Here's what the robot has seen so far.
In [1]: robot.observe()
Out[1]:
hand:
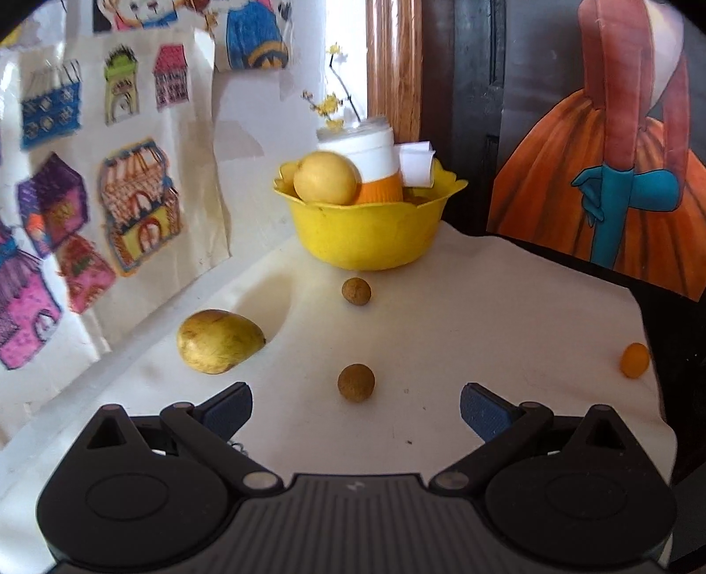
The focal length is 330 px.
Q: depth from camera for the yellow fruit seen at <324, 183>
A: 0.273 m
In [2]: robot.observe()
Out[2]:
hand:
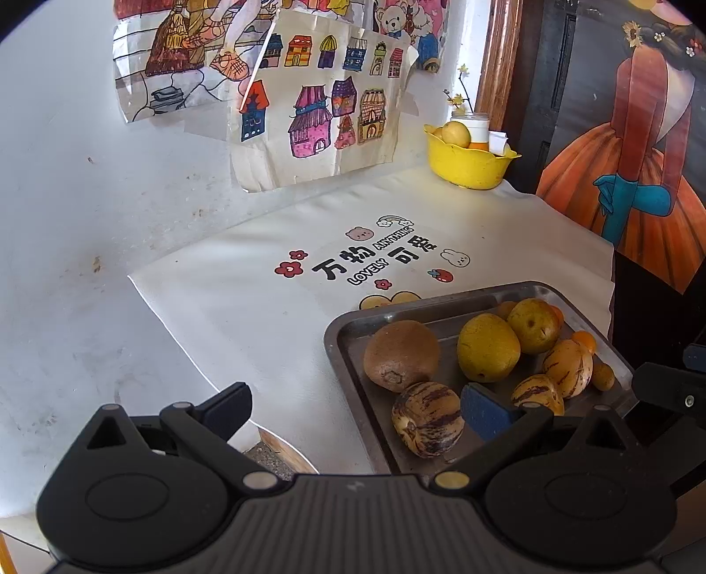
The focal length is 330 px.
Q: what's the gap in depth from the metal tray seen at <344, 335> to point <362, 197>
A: 0.254 m
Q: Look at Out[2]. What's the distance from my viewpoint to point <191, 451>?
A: 0.071 m
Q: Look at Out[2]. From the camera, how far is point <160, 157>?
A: 0.294 m
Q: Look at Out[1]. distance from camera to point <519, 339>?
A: 0.284 m
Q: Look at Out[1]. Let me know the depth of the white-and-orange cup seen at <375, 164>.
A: 0.307 m
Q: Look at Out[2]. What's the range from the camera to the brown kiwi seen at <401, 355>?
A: 0.233 m
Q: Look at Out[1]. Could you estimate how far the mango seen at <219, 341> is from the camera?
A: 0.233 m
